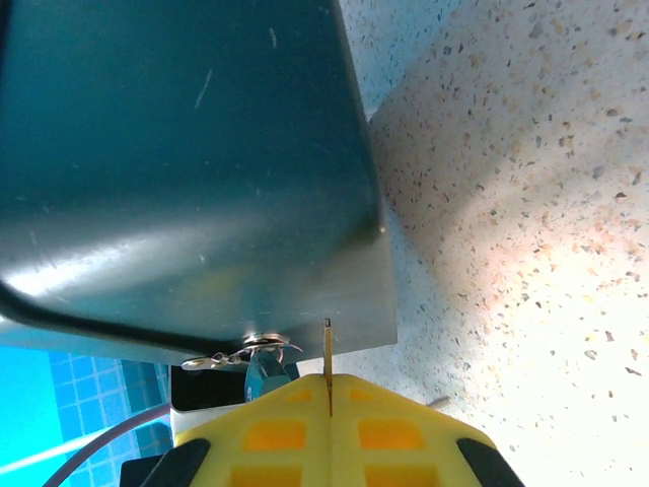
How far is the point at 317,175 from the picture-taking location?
6.5 centimetres

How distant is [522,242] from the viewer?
133mm

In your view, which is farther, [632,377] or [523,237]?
[523,237]

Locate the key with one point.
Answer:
(328, 350)

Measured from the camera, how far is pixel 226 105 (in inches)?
2.63

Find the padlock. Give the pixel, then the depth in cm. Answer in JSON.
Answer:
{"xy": [265, 373], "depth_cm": 12.1}

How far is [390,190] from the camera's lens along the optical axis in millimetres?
213

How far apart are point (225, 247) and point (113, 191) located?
20 mm

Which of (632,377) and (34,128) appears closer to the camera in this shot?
(34,128)

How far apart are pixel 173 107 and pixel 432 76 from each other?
12.1cm

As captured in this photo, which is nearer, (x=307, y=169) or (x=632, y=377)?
(x=307, y=169)

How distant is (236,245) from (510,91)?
102 millimetres

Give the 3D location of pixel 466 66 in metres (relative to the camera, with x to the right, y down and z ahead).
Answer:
(0.049, -0.063, 0.138)

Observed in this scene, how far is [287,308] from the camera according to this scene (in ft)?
0.339

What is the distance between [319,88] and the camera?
0.066 m

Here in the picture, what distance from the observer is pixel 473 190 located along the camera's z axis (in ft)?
0.495

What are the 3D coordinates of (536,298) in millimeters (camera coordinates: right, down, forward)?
(71, 17, 133)

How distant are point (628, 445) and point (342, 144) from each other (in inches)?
4.82

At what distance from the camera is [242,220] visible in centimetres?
6.7
